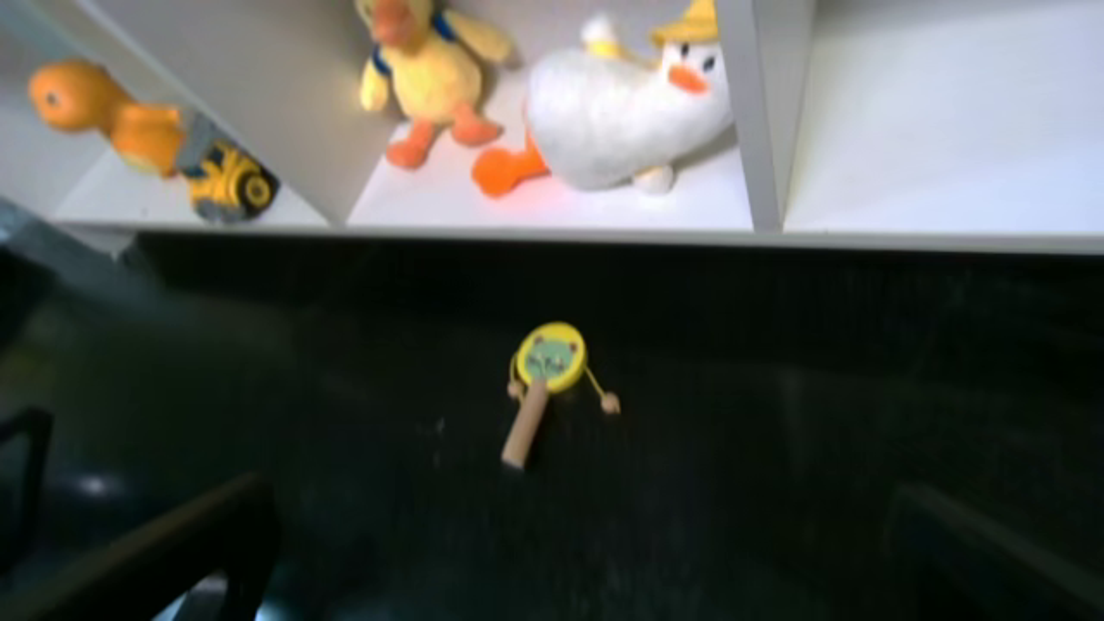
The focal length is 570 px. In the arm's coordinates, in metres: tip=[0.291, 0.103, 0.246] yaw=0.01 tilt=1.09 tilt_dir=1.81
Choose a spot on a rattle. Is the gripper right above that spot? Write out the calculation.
Rattle: at (549, 368)
Going straight down, the gripper lands at: (733, 605)
Error right in the picture: about -0.101 m
Error up in the picture: about 0.145 m
Picture right, in the arm's axes = (cos(yaw), sin(yaw)) = (cos(0.01), sin(0.01)) = (1.000, 0.010)
Picture up, in the arm's axes = (-sin(yaw), cos(yaw)) = (-0.010, 1.000)
Move = error right * picture right + error up * picture up = -0.101 * (1.000, 0.010) + 0.145 * (-0.010, 1.000) = (-0.102, 0.144) m
Goal = tip + move = (0.291, 0.103) + (-0.102, 0.144) = (0.189, 0.247) m
Length of the move = sqrt((-0.102)^2 + 0.144^2) = 0.176 m
Lined up (within 0.02 m)? 0.176 >= 0.02, so no
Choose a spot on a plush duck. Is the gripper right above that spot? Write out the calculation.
Plush duck: at (420, 59)
Going straight down, the gripper lands at: (733, 605)
Error right in the picture: about -0.145 m
Error up in the picture: about 0.326 m
Picture right, in the arm's axes = (cos(yaw), sin(yaw)) = (cos(0.01), sin(0.01)) = (1.000, 0.010)
Picture up, in the arm's axes = (-sin(yaw), cos(yaw)) = (-0.010, 1.000)
Move = error right * picture right + error up * picture up = -0.145 * (1.000, 0.010) + 0.326 * (-0.010, 1.000) = (-0.148, 0.325) m
Goal = tip + move = (0.291, 0.103) + (-0.148, 0.325) = (0.143, 0.428) m
Length of the move = sqrt((-0.148)^2 + 0.325^2) = 0.357 m
Lined up (within 0.02 m)? 0.357 >= 0.02, so no
